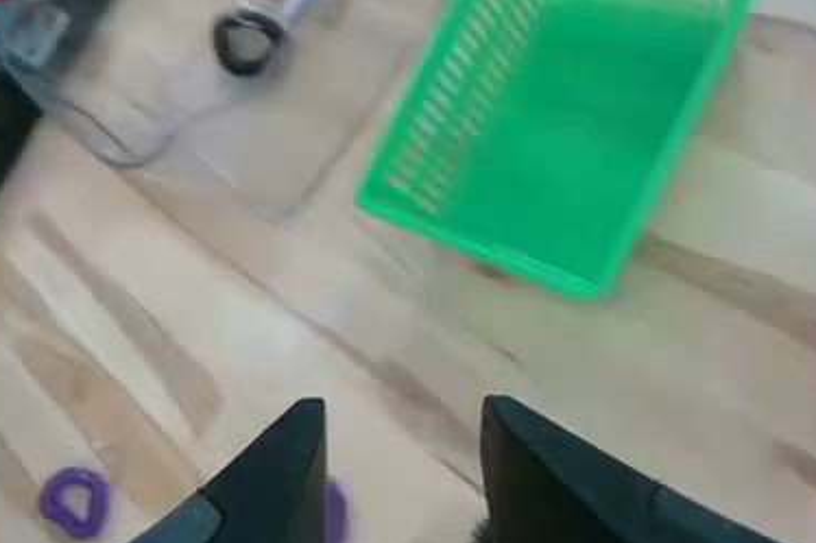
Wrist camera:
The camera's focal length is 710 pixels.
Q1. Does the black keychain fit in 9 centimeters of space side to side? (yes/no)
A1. yes

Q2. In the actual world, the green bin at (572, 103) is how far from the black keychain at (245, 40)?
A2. approximately 21.1 centimeters

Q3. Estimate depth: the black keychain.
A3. approximately 43.3 centimeters

